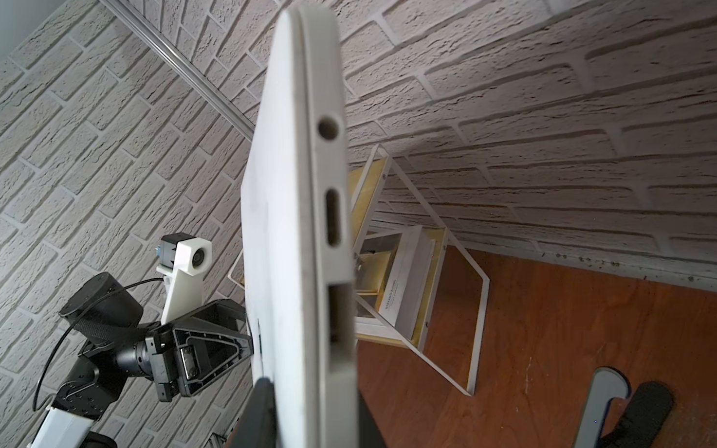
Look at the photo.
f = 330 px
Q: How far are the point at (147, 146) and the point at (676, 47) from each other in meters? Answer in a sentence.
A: In the real scene, the point at (147, 146) and the point at (676, 47) are separated by 0.96 m, point to point.
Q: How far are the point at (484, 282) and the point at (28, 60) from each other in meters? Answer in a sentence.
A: In the real scene, the point at (484, 282) and the point at (28, 60) are separated by 1.11 m, point to point.
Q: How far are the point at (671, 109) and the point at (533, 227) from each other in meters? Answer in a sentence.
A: In the real scene, the point at (671, 109) and the point at (533, 227) are separated by 0.28 m, point to point.
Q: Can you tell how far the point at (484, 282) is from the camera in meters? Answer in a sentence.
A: From the viewpoint of this photo, the point at (484, 282) is 0.69 m away.
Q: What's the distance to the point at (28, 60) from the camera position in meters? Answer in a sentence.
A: Relative to the camera, the point at (28, 60) sits at a depth of 0.64 m.
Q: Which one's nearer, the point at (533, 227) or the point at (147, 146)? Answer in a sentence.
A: When the point at (533, 227) and the point at (147, 146) are compared by distance to the camera, the closer is the point at (533, 227).
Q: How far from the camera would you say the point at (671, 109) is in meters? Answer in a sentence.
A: The camera is separated from the point at (671, 109) by 0.35 m.
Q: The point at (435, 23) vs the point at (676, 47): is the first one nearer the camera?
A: No.
